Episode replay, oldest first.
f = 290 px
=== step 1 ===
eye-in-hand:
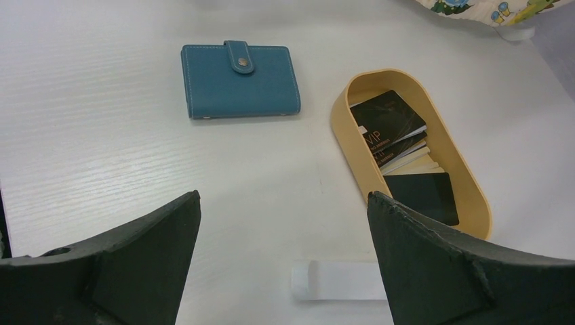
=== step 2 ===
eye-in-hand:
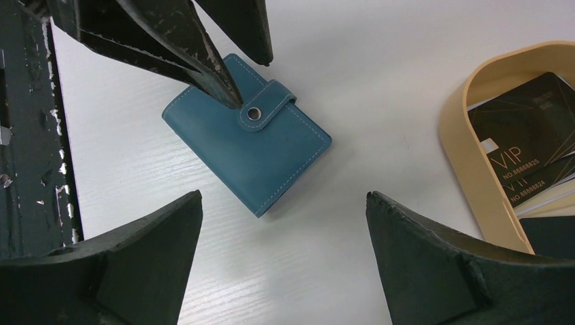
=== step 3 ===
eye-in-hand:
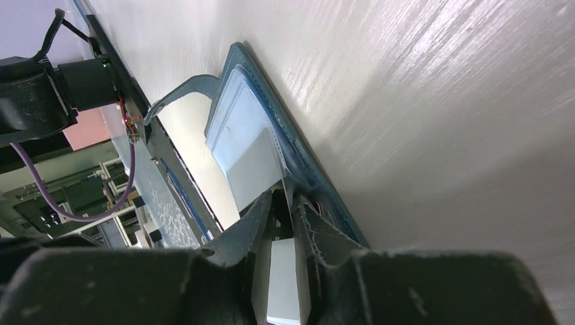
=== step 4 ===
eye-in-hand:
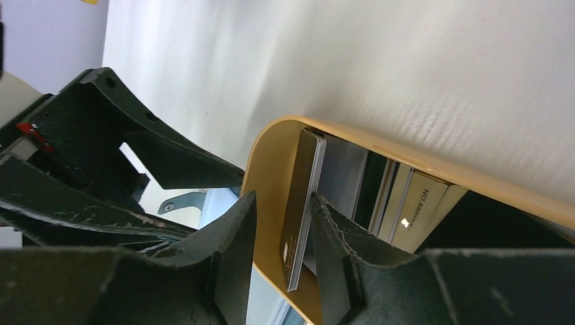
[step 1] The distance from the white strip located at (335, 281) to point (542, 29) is 21.0 inches.
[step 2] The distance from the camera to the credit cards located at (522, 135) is 7.5 inches.
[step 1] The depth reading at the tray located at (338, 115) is 11.1 inches.
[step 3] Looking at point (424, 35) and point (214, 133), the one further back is point (214, 133).
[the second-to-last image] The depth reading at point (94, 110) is 32.7 inches.
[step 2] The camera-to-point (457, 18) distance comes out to 9.3 inches.
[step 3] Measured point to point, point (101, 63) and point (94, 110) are 21.1 inches apart.
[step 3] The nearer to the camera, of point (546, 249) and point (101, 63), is point (546, 249).
